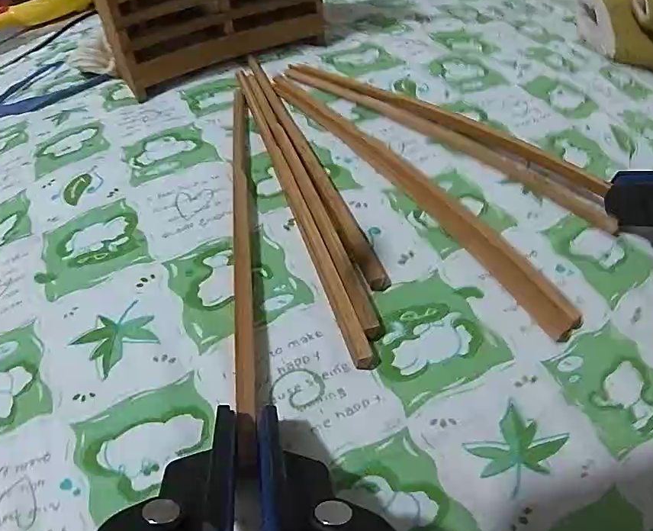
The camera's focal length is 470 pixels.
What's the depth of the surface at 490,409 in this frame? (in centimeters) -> The camera is 13.0 centimeters from the surface at 490,409.
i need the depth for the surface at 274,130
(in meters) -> Maybe 0.225 meters.
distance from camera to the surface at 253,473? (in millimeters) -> Its depth is about 116 millimeters.
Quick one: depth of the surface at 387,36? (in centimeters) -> The camera is 31.3 centimeters from the surface at 387,36.
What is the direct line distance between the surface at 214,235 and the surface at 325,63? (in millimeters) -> My estimate is 165 millimeters.
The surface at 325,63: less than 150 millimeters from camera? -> no
